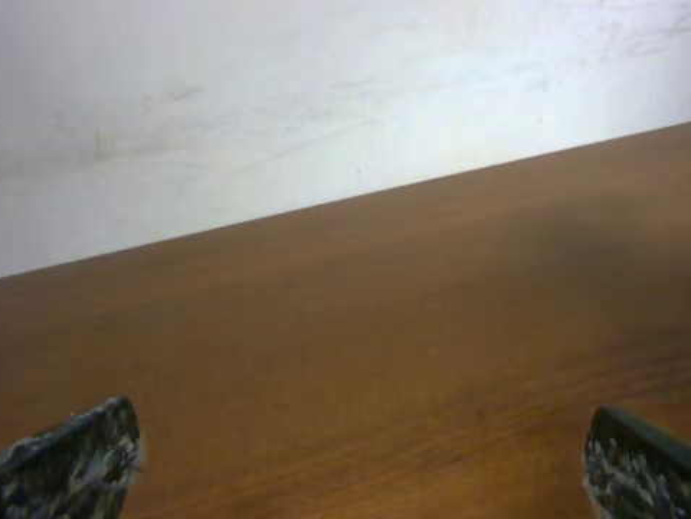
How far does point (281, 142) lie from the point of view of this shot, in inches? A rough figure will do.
Roughly 23in.
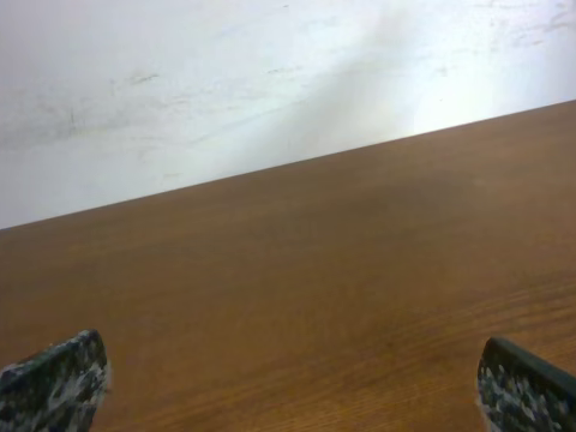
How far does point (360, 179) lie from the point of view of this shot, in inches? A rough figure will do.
Roughly 21in.
